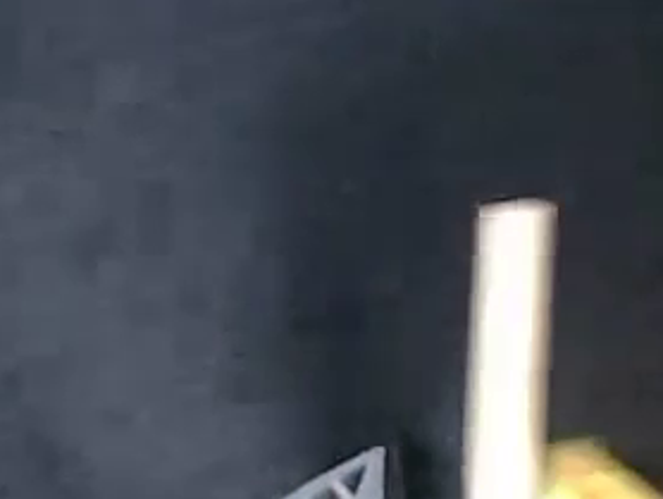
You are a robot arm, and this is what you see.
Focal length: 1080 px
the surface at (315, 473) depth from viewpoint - 12.2 cm
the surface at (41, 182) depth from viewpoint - 11.5 cm
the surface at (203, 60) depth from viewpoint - 10.9 cm
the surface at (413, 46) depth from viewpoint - 10.5 cm
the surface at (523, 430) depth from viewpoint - 11.4 cm
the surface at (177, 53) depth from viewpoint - 10.9 cm
